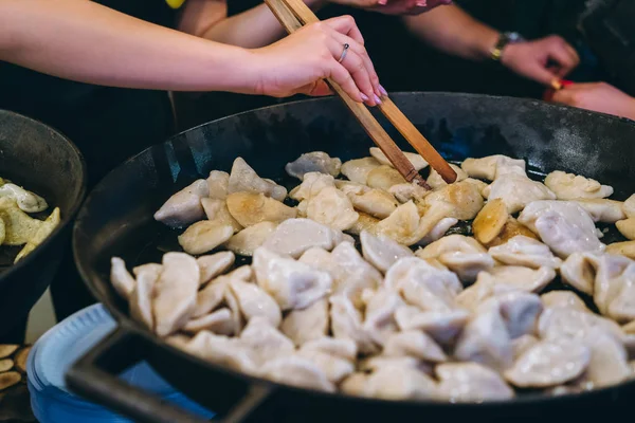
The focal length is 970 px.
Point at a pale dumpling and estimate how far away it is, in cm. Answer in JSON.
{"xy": [562, 226], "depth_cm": 90.5}
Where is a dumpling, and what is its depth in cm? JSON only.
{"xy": [175, 293], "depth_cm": 80.8}
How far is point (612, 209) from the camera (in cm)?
94.6
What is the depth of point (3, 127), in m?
0.985
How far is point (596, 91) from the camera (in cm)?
114.0
